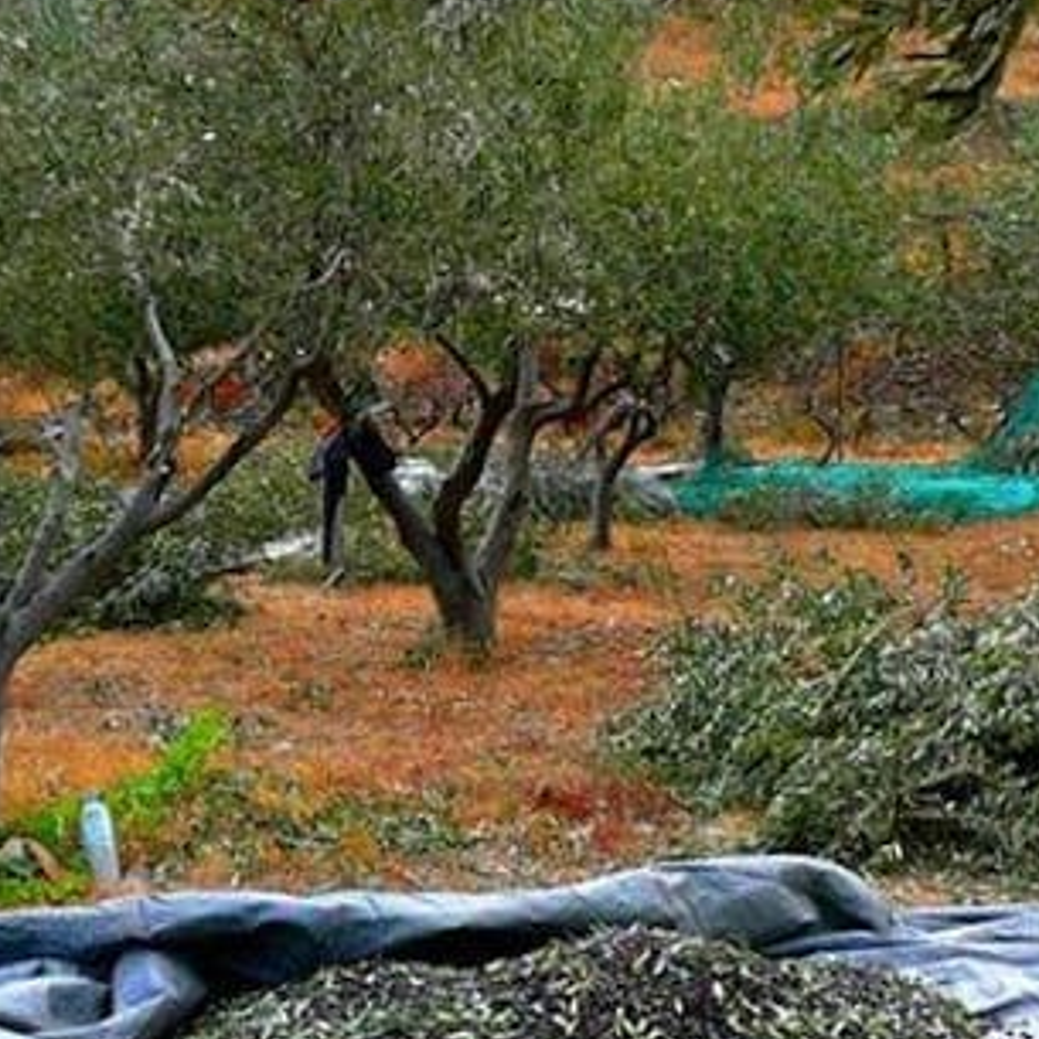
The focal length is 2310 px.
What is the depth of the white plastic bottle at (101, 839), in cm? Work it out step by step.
Edge pixels: (91, 795), (107, 893)
Real span ≈ 39.4 cm
Span in pixels = sqrt((107 - 91)^2 + (893 - 795)^2) = 99 px
Depth = focal length * real span / span in pixels = 2310 * 39.4 / 99 = 919.3 cm
